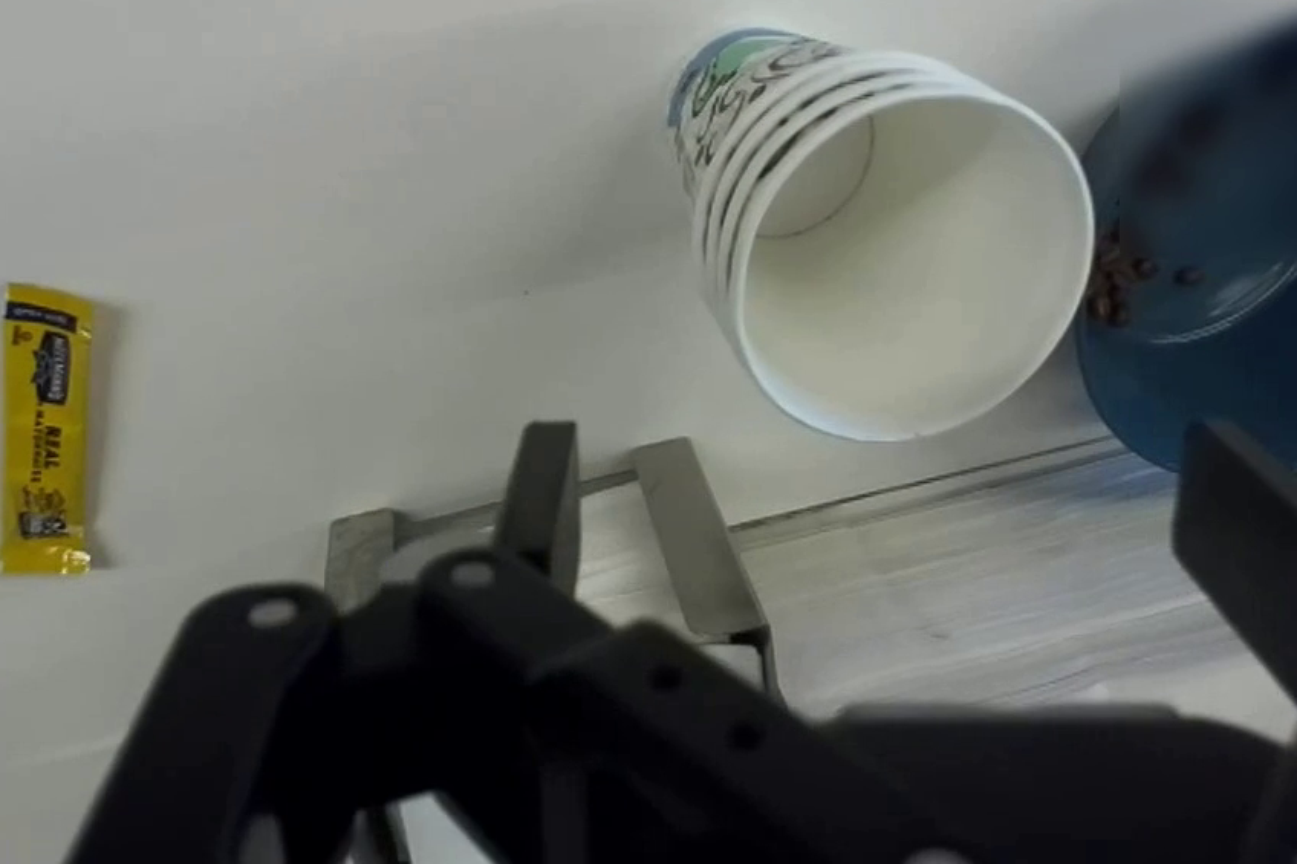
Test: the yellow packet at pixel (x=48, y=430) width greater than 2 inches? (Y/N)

N.

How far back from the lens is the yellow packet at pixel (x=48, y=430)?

The camera is 37.0 centimeters from the yellow packet at pixel (x=48, y=430).

